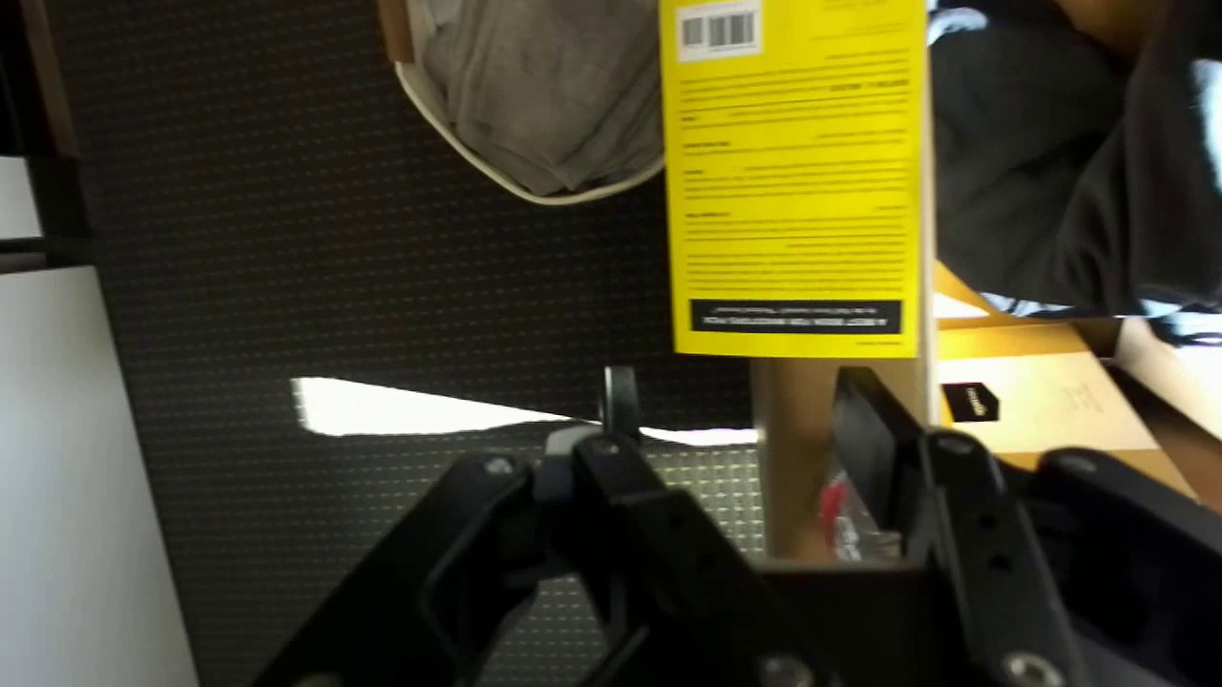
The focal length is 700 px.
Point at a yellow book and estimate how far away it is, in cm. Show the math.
Position in the image: (790, 74)
Endpoints: (667, 178), (921, 178)
Apparent size = 921 - 667 = 254 px
Physical size ~ 13.7 cm
Depth = focal length * physical size / apparent size = 700 * 13.7 / 254 = 37.8 cm
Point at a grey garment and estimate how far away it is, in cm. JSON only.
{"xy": [540, 65], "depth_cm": 76.8}
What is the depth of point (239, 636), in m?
1.397
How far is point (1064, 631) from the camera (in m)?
0.073
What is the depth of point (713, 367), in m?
1.145
